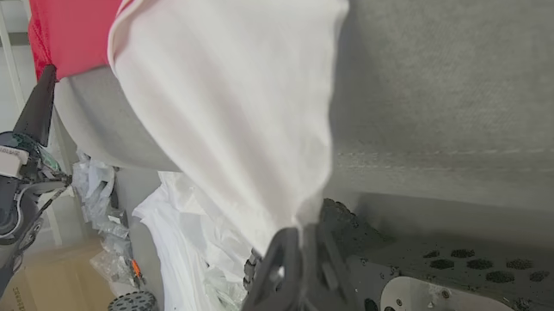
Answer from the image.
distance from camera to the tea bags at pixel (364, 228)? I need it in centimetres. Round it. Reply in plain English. I can't see the tea bags here.
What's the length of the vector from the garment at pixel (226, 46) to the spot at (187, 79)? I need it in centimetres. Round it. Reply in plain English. Between the garment at pixel (226, 46) and the spot at (187, 79), the distance is 2 cm.
